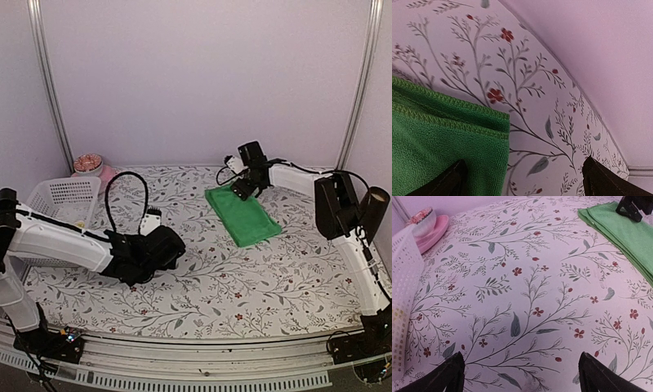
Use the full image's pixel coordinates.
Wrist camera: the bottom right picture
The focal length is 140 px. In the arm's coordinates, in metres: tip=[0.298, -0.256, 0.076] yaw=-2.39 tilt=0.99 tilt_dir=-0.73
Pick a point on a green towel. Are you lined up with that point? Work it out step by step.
Green towel: pixel (624, 234)
Where the gripper would land, going straight down: (529, 364)
Gap right in the picture: about 0.211 m
Gap up in the picture: about 0.213 m
Picture right, in the arm's axes = (cos(yaw), sin(yaw)) = (cos(-2.39), sin(-2.39)) = (-0.731, -0.683)
Picture up, in the arm's axes = (-sin(yaw), cos(yaw)) = (0.683, -0.731)
Move = gap right * picture right + gap up * picture up = 0.211 * (-0.731, -0.683) + 0.213 * (0.683, -0.731) = (-0.009, -0.300) m
Target = tip + move = (0.298, -0.256) + (-0.009, -0.300) = (0.289, -0.556) m
Distance to move = sqrt((-0.009)^2 + (-0.300)^2) = 0.300 m
Lined up (within 0.02 m)? 0.300 >= 0.02, so no
